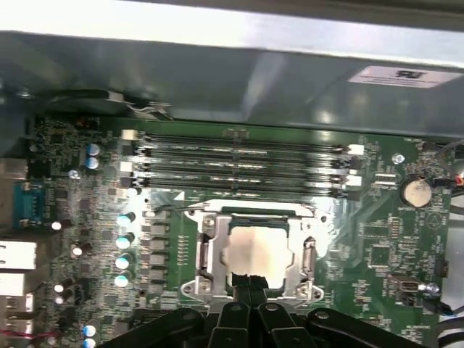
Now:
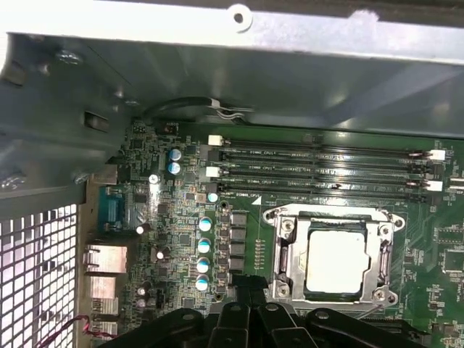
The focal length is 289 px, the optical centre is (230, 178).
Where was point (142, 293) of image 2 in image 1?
[59, 290]
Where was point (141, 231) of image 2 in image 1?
[58, 227]
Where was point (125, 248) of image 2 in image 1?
[33, 244]
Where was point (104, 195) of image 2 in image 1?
[20, 190]
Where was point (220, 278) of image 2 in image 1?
[143, 275]
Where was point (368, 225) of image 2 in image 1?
[290, 220]
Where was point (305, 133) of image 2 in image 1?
[227, 127]
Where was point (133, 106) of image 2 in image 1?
[26, 98]
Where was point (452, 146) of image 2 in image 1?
[377, 141]
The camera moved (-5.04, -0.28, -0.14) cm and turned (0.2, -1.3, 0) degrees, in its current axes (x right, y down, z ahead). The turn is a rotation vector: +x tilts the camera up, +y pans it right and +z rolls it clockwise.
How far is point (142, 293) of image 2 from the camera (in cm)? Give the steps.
Match in image 1: (59, 290)
Lens distortion: small
Corrected for the turn = (59, 290) rotated by (-0.2, 1.3, 0) degrees = (68, 290)
Parallax in x = 68 - 142 = -74 px
Pixels from centre = 68 - 230 = -162 px
Depth = (focal length * move right - pixels from centre * move ahead) / parallax = (289 * (-5.04) - (-162) * (-0.14)) / (-74) = (-1456.56 - 22.68) / (-74) = -1479.24 / (-74) = 20.0 cm
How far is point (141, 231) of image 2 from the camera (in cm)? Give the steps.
Match in image 1: (58, 227)
Lens distortion: small
Corrected for the turn = (58, 227) rotated by (-0.2, 1.3, 0) degrees = (67, 227)
Parallax in x = 67 - 141 = -74 px
Pixels from centre = 67 - 230 = -163 px
Depth = (focal length * move right - pixels from centre * move ahead) / parallax = (289 * (-5.04) - (-163) * (-0.14)) / (-74) = (-1456.56 - 22.82) / (-74) = -1479.38 / (-74) = 20.0 cm
